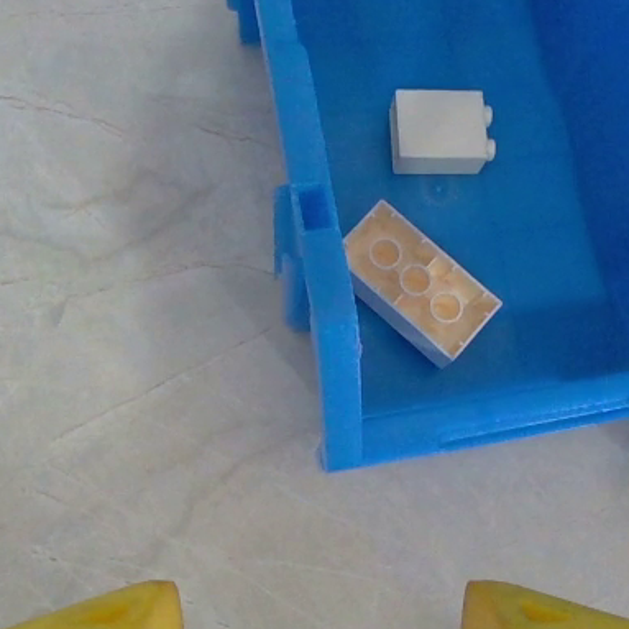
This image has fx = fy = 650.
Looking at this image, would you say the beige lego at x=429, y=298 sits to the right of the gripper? Yes.
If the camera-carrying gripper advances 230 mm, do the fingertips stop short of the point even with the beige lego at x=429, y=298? No.
